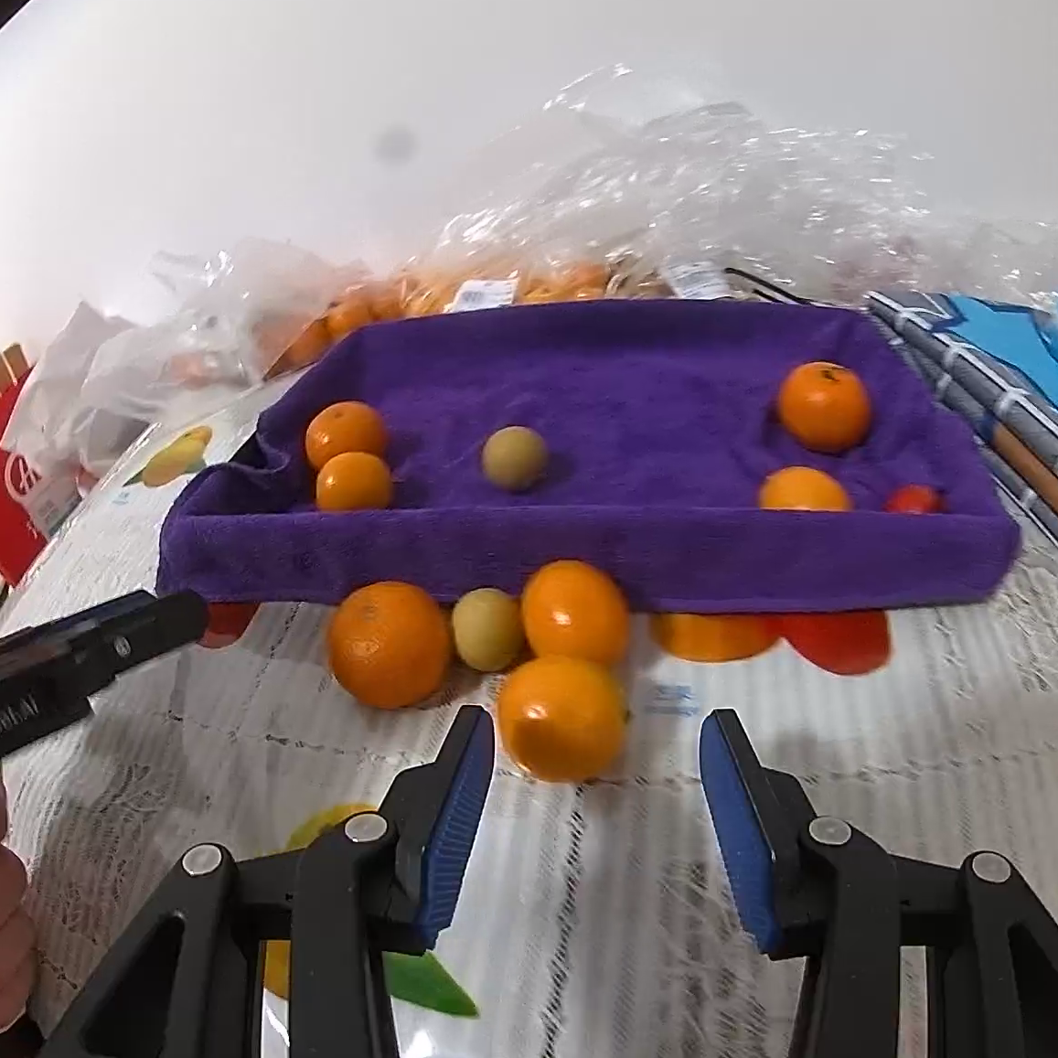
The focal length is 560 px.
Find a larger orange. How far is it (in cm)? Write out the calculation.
Position in the image: (561, 710)
Edges: (561, 657), (561, 781)
Span in pixels = 781 - 657 = 124 px
True span ≈ 3.2 cm
Distance = focal length * true span / span in pixels = 560 * 3.2 / 124 = 14.5 cm
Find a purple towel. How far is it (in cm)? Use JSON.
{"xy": [646, 400], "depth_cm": 27.8}
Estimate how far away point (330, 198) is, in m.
0.401
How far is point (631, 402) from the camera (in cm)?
27.8
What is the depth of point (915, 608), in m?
0.177
